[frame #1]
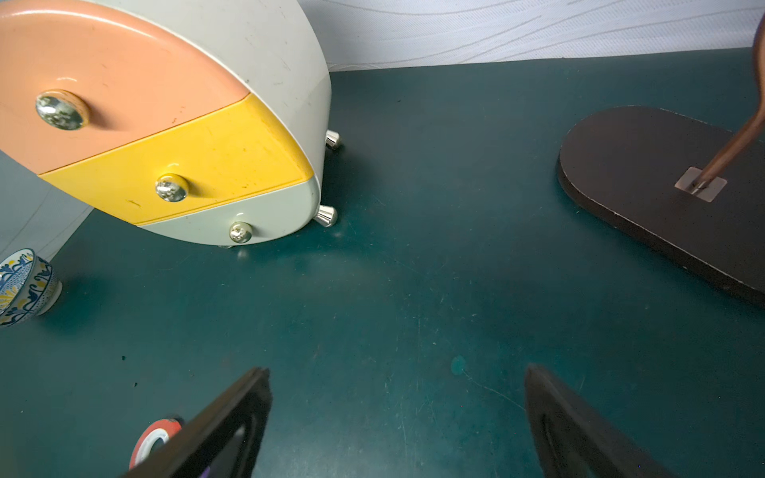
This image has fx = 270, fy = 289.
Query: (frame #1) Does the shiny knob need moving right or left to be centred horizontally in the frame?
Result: Right.
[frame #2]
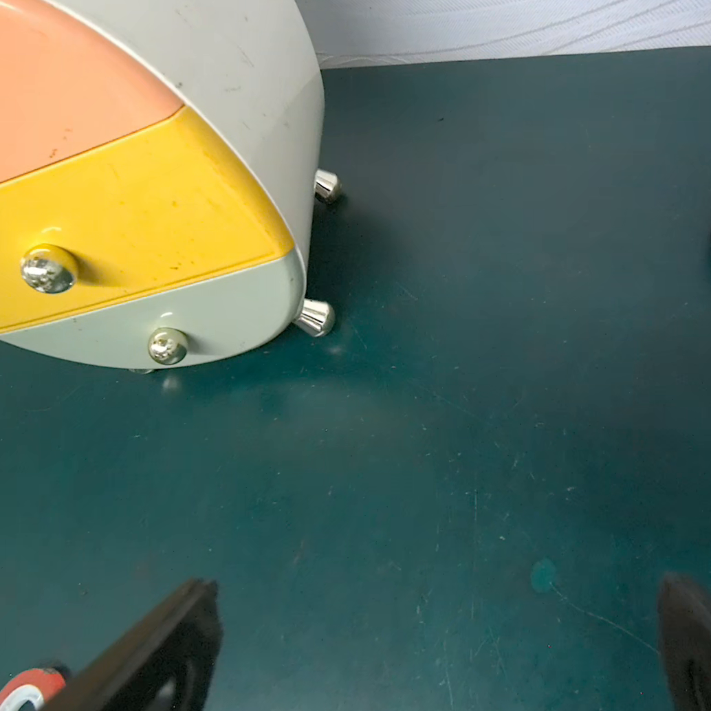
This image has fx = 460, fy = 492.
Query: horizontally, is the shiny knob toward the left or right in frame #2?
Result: Left.
